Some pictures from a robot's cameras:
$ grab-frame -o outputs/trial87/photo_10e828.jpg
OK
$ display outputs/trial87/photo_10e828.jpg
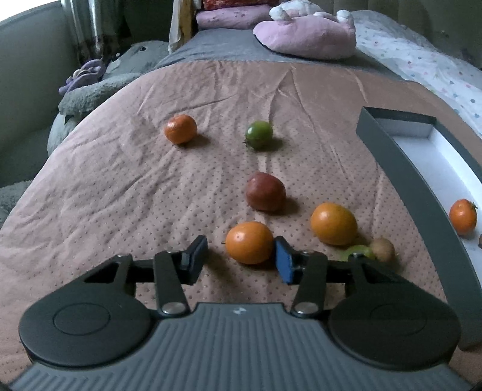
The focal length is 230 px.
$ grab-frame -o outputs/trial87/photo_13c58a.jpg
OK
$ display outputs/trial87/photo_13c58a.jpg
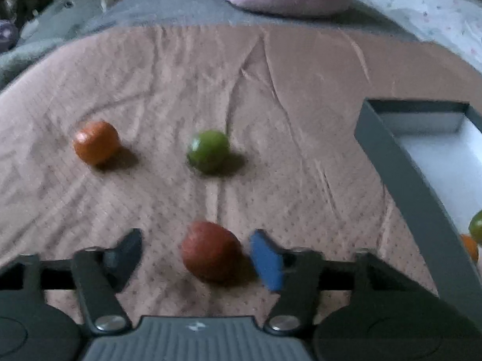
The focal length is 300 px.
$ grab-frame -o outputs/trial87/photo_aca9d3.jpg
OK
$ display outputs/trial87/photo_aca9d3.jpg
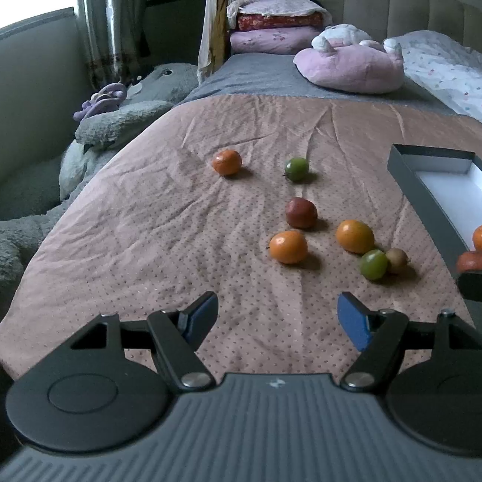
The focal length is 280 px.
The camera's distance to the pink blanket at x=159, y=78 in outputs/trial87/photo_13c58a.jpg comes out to 338 mm.
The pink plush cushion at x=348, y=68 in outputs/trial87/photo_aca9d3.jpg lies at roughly 605 mm from the camera.
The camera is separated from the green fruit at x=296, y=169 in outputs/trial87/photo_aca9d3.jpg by 359 mm.
